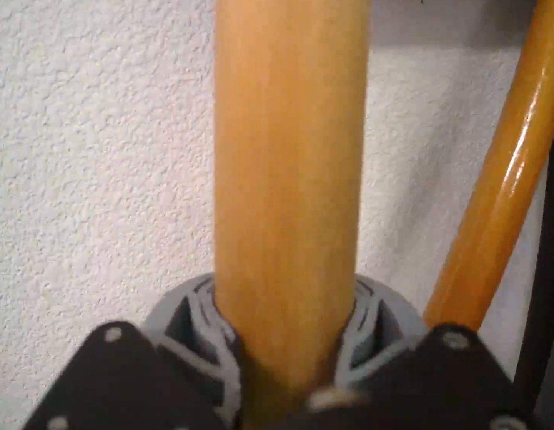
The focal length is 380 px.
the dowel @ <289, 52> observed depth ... 69 mm
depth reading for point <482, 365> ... 72 mm
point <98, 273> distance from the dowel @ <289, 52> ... 181 mm
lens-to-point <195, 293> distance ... 101 mm
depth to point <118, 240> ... 200 mm
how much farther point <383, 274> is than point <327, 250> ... 161 mm
